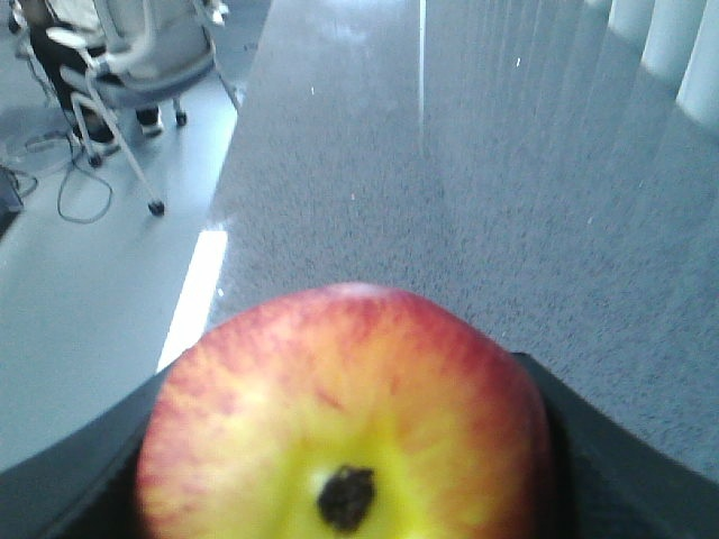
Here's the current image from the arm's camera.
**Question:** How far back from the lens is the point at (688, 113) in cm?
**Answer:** 78.0 centimeters.

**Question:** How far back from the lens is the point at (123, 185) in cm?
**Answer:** 227.6 centimeters.

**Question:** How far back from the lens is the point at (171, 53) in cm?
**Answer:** 188.9 centimeters.

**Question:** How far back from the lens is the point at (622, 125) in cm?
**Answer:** 77.2 centimeters.

